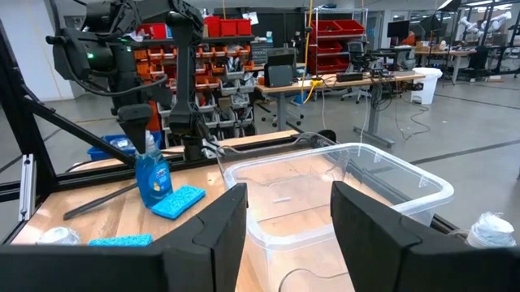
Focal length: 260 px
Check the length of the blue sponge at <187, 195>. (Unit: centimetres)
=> 10.6
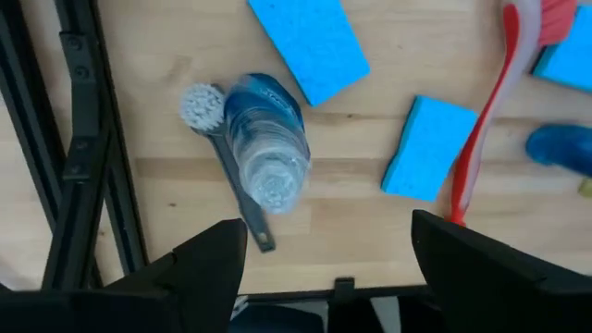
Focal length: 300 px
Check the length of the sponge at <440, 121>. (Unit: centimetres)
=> 10.3
